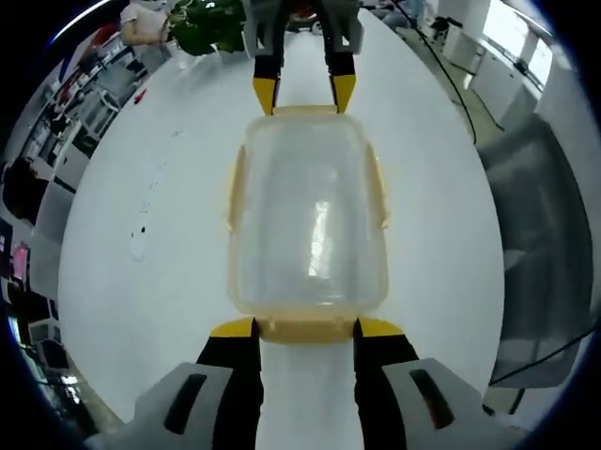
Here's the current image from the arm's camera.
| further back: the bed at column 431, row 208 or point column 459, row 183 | Not in frame |
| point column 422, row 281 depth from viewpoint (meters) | 0.20 |
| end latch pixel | column 306, row 328 |
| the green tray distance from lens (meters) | Not in this picture |
